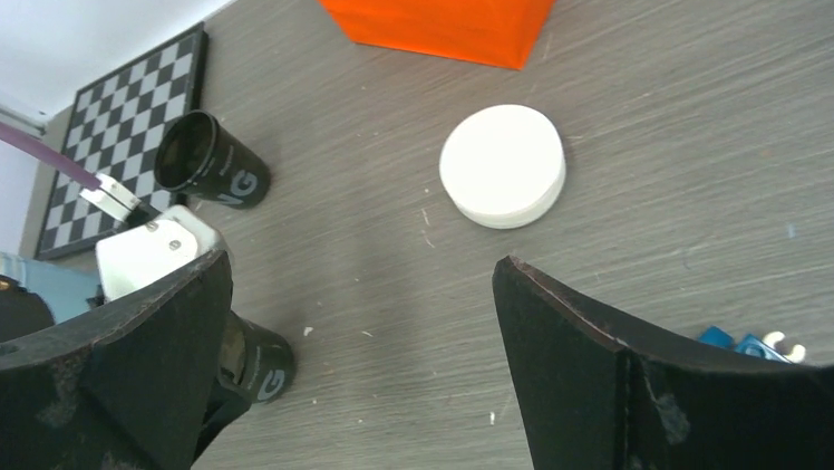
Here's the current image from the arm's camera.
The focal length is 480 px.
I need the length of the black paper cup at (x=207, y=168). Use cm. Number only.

11.7

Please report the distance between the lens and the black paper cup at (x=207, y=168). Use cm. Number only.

45.8

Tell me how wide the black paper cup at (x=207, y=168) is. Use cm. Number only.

7.2

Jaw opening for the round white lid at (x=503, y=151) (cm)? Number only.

9.1

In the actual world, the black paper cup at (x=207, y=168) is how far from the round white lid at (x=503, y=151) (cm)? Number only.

27.1

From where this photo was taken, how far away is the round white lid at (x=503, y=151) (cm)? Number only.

37.0

